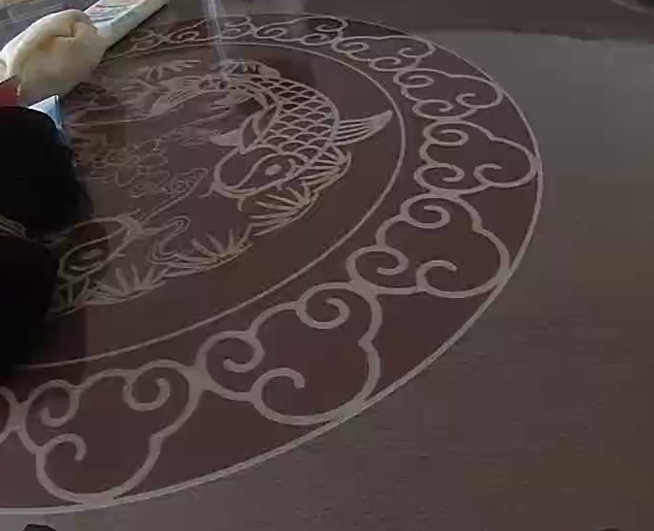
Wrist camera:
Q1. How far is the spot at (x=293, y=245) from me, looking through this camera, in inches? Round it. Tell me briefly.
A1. The spot at (x=293, y=245) is at a depth of 8 inches.

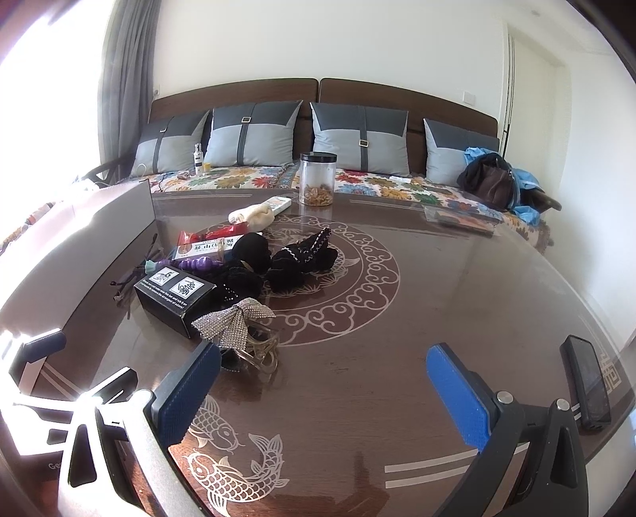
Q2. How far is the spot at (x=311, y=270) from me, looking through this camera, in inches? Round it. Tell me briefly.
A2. The spot at (x=311, y=270) is at a depth of 12 inches.

